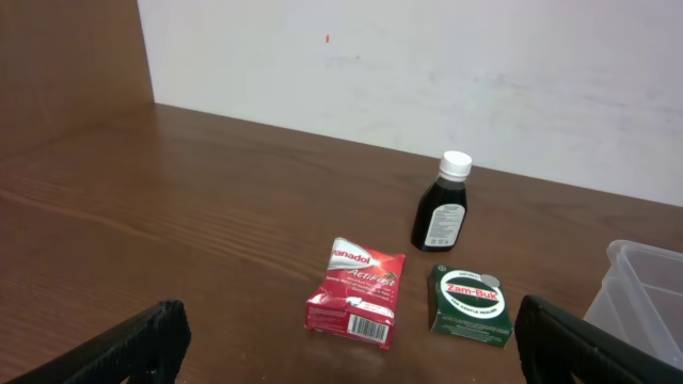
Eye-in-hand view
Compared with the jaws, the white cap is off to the right.
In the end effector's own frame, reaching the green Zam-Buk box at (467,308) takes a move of 10.3 centimeters right, 14.1 centimeters down and 14.5 centimeters forward.
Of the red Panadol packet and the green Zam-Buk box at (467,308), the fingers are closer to the red Panadol packet.
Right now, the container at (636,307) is 21.2 centimeters from the gripper tips.
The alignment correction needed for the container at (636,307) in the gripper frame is 17.6 centimeters right and 8.1 centimeters down.
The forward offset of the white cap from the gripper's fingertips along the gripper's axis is 24.4 centimeters.
